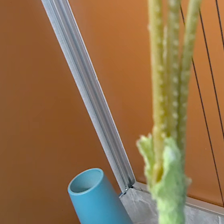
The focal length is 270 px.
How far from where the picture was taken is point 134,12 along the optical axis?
22.43 inches

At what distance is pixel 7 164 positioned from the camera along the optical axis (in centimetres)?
68.0

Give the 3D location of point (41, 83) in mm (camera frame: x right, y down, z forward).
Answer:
(-160, -63, 719)

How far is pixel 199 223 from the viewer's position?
1.956ft

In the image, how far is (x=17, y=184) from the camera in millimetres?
694

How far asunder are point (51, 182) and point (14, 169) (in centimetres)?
9.9

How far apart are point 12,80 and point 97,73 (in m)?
0.200

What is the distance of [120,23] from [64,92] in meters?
0.241

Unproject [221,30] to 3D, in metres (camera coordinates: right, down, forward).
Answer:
(0.190, -0.132, 0.442)

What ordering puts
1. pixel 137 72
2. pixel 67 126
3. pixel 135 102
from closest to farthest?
pixel 137 72 < pixel 135 102 < pixel 67 126

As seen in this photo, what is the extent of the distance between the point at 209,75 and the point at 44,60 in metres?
0.411

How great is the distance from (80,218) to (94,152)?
30.0 cm

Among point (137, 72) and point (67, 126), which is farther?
point (67, 126)

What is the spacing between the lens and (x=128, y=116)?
75.3 cm

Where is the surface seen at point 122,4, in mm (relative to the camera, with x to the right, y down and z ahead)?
(27, -210, 586)

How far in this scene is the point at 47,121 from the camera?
28.82 inches

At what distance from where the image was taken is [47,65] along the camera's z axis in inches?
28.56

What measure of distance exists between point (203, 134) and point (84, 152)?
1.182 ft

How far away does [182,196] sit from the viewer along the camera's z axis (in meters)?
0.068

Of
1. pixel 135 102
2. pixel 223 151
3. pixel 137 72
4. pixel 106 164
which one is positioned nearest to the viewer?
pixel 223 151

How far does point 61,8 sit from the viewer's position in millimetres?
711
